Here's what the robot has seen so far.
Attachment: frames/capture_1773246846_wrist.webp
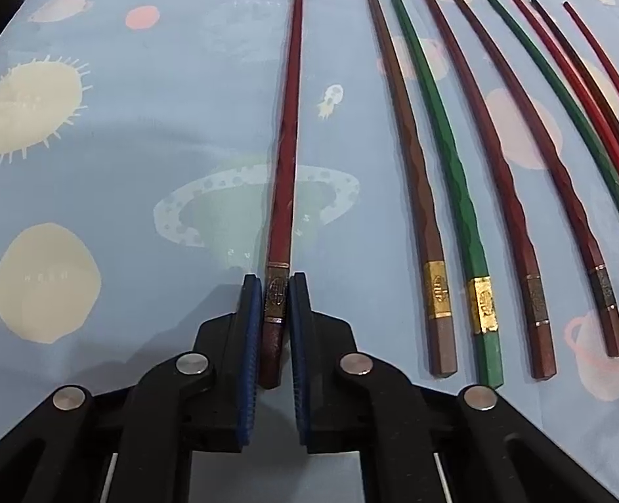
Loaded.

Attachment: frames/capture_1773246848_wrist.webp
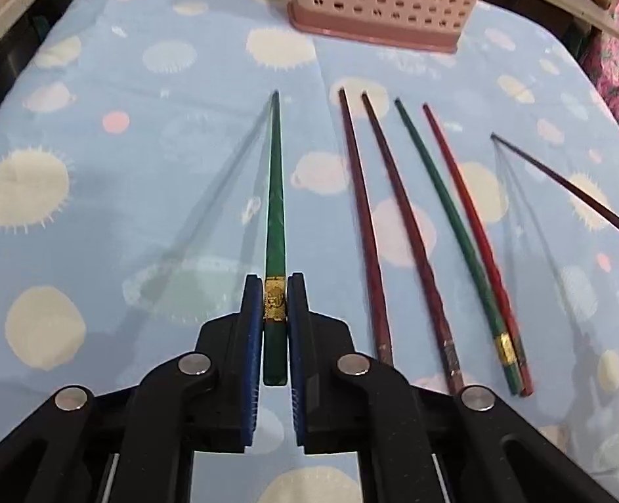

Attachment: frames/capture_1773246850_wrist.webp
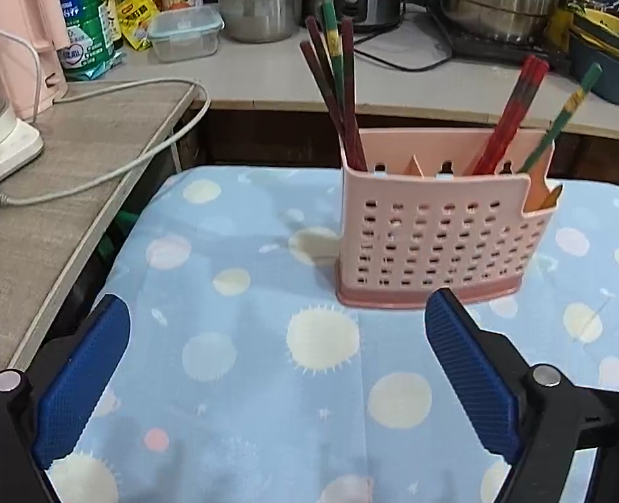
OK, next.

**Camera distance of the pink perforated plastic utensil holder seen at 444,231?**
Approximately 295 millimetres

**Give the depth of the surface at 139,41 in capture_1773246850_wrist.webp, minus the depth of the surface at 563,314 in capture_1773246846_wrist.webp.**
603 millimetres

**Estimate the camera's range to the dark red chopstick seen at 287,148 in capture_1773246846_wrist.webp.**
Approximately 153 millimetres

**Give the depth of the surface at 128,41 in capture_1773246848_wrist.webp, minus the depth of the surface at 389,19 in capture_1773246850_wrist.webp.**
-482 millimetres

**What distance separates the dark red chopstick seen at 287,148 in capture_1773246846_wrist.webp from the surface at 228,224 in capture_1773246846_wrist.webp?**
Approximately 39 millimetres

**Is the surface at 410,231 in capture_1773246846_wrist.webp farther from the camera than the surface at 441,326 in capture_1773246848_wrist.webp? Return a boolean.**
False

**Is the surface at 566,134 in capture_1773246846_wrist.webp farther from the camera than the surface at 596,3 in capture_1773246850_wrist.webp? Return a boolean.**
False

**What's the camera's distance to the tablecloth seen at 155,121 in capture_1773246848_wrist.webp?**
Approximately 253 millimetres

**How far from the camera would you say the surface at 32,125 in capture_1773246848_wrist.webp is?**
Approximately 227 millimetres

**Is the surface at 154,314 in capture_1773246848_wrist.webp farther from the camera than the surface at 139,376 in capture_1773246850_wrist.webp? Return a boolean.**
False

